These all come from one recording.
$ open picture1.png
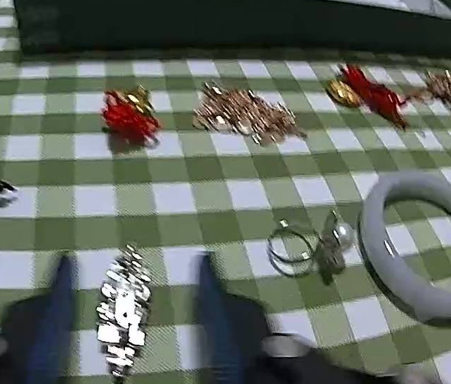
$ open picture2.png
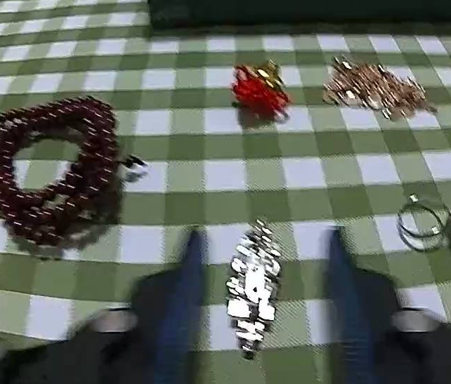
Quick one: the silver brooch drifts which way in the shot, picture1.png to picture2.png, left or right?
Right.
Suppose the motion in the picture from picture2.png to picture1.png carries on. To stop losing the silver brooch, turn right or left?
Left.
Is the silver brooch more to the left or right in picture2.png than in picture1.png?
Right.
